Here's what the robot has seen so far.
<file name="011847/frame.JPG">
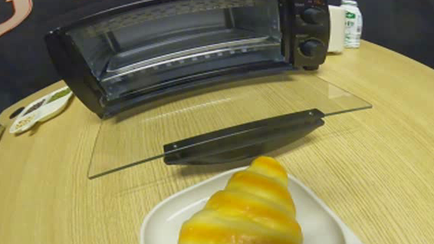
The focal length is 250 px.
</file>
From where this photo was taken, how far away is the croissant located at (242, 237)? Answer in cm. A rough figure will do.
10
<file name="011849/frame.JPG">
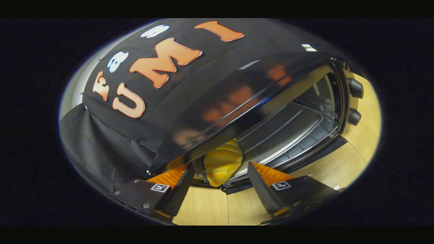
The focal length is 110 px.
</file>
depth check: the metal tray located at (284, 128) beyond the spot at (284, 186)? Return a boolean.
True
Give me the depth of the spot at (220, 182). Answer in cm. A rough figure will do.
18
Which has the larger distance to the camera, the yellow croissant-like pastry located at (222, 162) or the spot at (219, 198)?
spot at (219, 198)
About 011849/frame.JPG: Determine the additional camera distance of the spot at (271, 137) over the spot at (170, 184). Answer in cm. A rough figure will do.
10
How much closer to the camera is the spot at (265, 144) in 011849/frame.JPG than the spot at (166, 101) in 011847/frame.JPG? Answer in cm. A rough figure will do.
17
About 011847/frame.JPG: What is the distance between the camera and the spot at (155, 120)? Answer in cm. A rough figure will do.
33
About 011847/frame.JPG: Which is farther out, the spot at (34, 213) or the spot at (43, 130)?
spot at (43, 130)
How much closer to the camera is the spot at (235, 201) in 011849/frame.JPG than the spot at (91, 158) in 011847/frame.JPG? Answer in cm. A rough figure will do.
8
